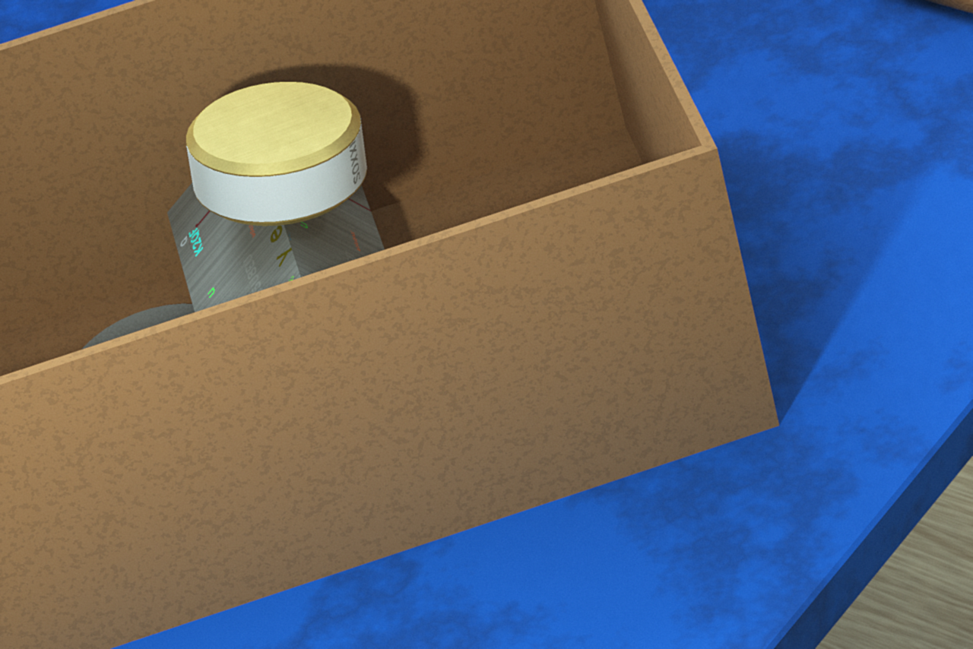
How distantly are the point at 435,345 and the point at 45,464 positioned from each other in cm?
18.2

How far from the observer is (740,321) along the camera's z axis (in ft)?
5.11

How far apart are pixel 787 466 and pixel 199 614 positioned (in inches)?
11.18

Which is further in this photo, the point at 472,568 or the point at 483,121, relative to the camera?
the point at 483,121

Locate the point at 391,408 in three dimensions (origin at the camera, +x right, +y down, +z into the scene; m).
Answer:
(-0.043, 0.038, 1.539)

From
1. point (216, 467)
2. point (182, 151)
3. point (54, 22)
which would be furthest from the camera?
point (54, 22)

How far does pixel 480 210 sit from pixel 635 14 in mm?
219

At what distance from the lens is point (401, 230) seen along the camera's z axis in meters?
1.77

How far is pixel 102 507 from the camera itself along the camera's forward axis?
5.034 feet

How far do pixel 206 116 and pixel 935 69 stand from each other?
0.40 metres

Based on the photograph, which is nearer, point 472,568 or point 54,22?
point 472,568

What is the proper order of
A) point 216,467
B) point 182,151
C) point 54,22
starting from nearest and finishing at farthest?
point 216,467, point 182,151, point 54,22

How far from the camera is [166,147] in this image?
1734mm

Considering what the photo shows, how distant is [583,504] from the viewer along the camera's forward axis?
1590 mm

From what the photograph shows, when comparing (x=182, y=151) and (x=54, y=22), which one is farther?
(x=54, y=22)

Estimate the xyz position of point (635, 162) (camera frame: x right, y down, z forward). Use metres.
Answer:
(0.078, -0.085, 1.771)

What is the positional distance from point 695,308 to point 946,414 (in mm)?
134

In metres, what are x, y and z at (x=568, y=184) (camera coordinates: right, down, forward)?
(0.043, -0.073, 1.769)

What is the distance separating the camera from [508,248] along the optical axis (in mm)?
1499

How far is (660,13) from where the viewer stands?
1.87 metres

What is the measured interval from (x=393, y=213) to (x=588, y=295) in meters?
0.28

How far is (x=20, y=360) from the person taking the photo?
5.772 ft

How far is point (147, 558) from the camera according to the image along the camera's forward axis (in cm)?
155.9
